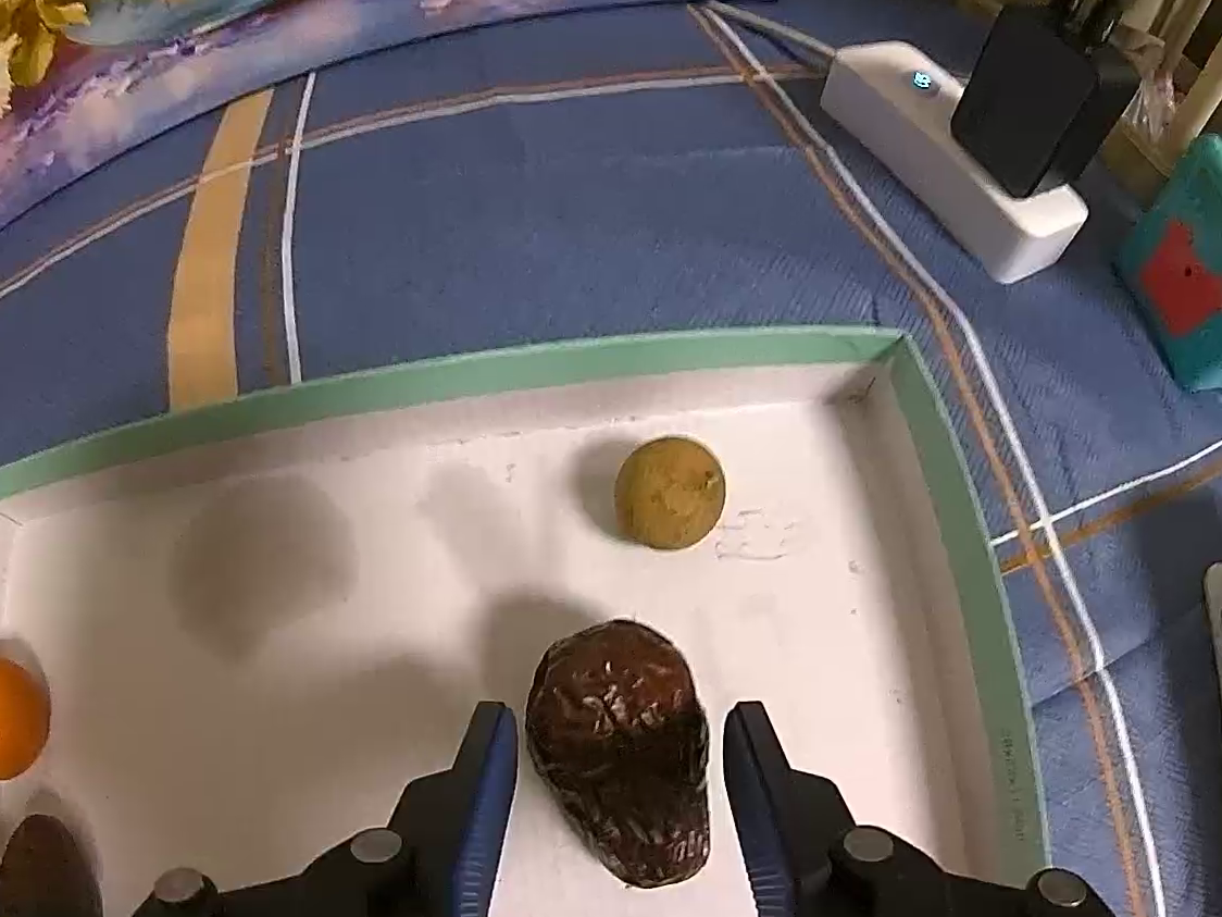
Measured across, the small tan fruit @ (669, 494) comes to 2.5 cm.
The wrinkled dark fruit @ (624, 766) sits 12.0 cm from the camera.
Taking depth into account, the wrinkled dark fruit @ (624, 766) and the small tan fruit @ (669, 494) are 5.9 cm apart.
